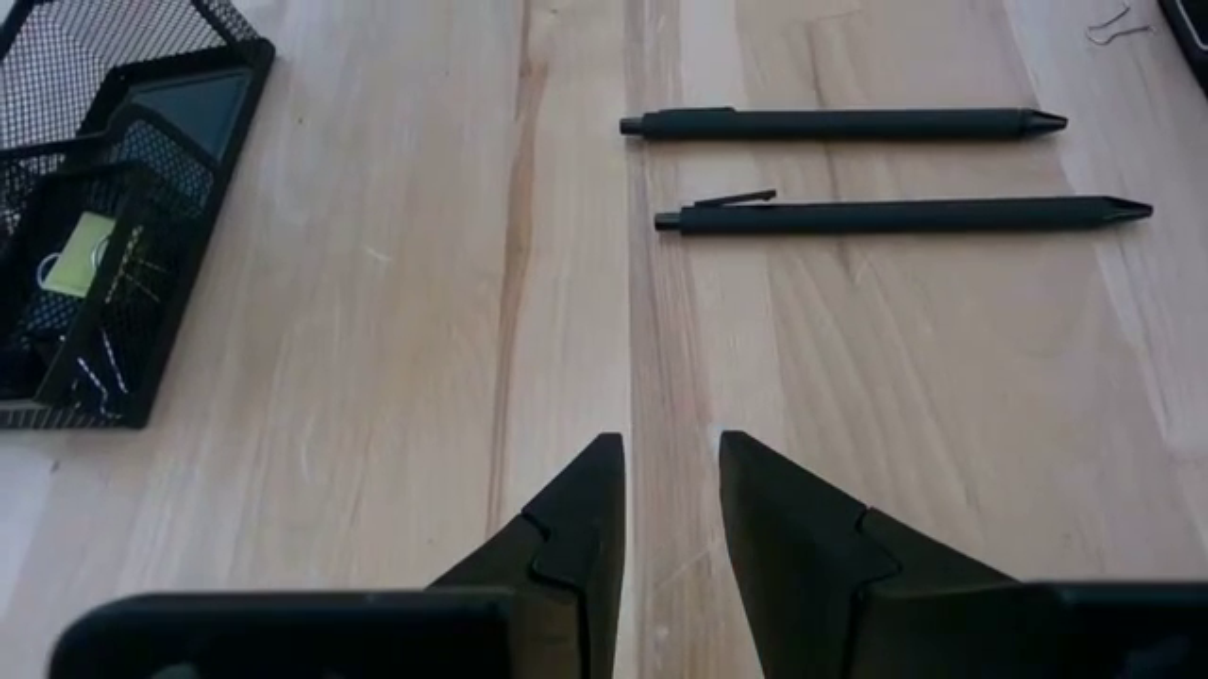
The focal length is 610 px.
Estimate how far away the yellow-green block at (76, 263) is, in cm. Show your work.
True size: about 3.4 cm
Edges: (62, 293), (101, 215)
Size in the image = sqrt((101 - 62)^2 + (293 - 215)^2) = 87 px
Depth = focal length * true size / size in the image = 610 * 3.4 / 87 = 23.8 cm
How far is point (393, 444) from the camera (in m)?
0.209
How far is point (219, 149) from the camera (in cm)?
28.2
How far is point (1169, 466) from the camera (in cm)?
15.6
